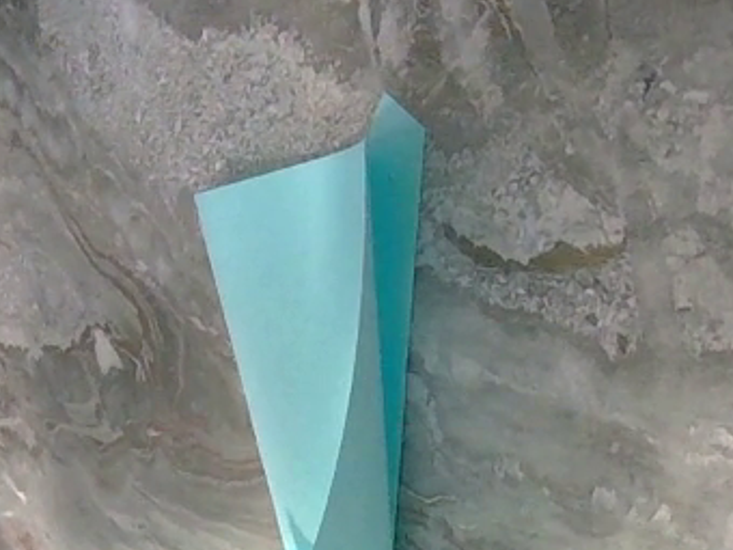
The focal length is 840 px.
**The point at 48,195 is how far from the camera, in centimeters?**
31.8 cm

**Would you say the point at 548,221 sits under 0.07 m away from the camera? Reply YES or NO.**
NO

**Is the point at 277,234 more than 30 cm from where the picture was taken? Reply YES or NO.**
NO

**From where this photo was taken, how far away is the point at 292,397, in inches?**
8.5 in

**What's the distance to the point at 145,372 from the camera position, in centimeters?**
29.0 cm

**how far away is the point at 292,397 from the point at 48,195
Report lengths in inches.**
6.2 in

